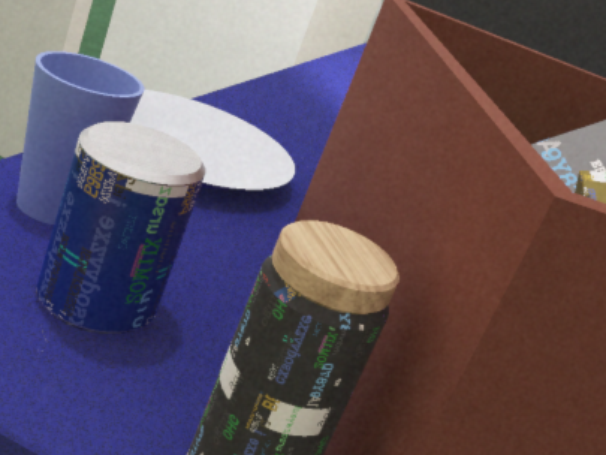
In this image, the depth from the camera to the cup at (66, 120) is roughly 54 cm.
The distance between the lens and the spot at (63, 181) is 57 cm.
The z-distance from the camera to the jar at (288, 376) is 35 cm.
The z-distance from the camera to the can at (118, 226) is 46 cm.
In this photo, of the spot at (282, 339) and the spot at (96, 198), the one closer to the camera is the spot at (282, 339).
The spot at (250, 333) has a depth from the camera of 36 cm.
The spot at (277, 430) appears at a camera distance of 37 cm.
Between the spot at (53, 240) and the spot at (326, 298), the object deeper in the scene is the spot at (53, 240).
